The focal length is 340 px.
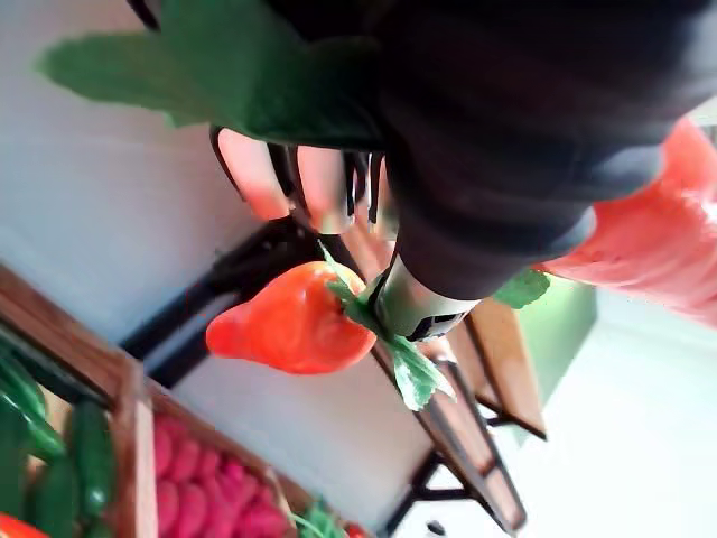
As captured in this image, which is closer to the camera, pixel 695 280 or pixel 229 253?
pixel 695 280

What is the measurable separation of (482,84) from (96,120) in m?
0.695

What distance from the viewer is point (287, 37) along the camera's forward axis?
2.60 inches

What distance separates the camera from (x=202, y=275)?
0.670 m

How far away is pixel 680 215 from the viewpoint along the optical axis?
132mm

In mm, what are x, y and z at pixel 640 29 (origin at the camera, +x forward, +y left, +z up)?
(40, -32, 29)

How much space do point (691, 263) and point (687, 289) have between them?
0.061 feet

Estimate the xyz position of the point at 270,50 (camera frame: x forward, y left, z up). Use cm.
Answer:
(6.8, 1.9, 4.5)

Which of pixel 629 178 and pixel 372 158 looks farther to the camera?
pixel 372 158

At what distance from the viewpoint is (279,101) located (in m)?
0.075

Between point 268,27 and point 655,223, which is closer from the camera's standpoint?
point 268,27

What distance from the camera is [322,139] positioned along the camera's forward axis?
8.0 centimetres

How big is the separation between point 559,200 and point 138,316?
721 millimetres

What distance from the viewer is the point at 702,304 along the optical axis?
0.172 meters

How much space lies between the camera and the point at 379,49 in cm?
6.3

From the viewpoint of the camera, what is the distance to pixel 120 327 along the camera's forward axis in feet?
1.982
